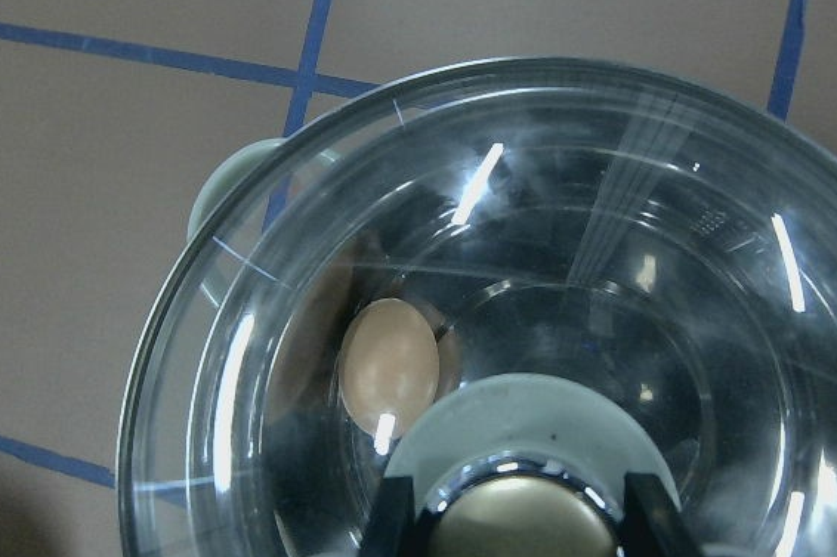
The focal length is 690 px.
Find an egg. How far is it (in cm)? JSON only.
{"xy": [389, 365], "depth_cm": 28.0}
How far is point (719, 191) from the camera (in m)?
0.221
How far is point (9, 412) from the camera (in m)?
0.393
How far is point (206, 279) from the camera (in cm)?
21.5
